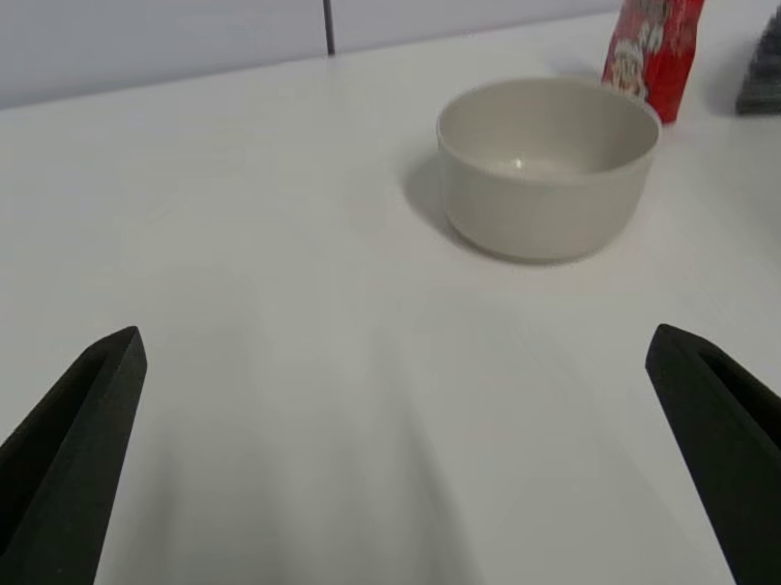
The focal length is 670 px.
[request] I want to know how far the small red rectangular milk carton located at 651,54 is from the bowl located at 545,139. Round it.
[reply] 4 inches
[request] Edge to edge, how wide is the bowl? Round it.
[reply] 4 inches
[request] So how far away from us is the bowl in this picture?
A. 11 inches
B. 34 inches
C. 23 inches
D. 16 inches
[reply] D.
